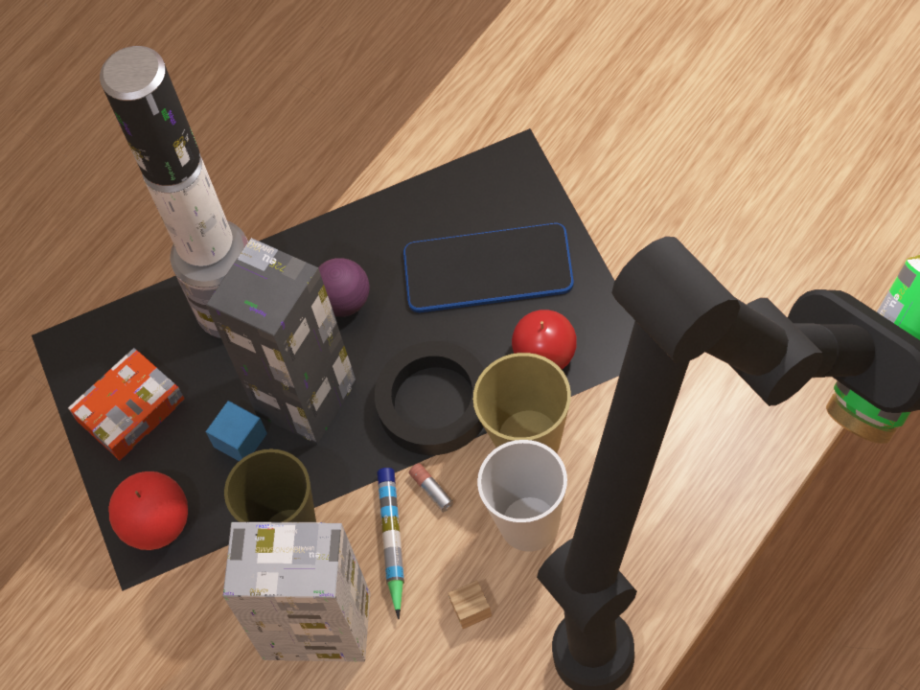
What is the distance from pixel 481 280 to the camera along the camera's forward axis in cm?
173.9

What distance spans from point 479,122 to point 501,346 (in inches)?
10.26

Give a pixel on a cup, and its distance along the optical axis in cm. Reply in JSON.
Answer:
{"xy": [523, 400], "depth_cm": 165.9}

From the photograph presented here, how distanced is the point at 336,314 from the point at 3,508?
106.4 centimetres

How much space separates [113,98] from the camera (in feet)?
4.685

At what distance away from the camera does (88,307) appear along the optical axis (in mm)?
2737

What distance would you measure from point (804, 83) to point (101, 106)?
56.72 inches

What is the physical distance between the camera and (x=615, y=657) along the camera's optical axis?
1524mm

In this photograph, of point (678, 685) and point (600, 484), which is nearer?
point (600, 484)

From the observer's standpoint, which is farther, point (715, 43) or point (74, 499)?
point (74, 499)

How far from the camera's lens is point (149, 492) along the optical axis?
1606 mm

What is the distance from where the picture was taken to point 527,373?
162.5 centimetres

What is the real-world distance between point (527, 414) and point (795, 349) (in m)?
0.448

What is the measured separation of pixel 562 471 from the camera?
1.542 m

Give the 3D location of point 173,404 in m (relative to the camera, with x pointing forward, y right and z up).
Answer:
(1.708, -0.272, -0.057)

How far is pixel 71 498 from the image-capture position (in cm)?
258.9

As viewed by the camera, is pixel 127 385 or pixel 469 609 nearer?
pixel 469 609

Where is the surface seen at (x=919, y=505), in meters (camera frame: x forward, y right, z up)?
(2.459, 0.629, -0.220)

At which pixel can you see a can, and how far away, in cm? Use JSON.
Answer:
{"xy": [194, 218], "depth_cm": 158.2}
